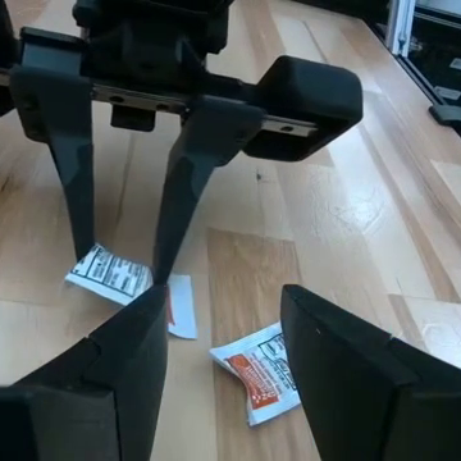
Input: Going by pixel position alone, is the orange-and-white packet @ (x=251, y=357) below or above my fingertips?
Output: below
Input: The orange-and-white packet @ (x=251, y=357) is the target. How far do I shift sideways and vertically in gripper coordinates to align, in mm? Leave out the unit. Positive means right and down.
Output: 14, 43
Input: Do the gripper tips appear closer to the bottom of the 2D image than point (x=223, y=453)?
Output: no
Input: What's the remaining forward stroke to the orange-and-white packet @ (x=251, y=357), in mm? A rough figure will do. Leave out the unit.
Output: 37
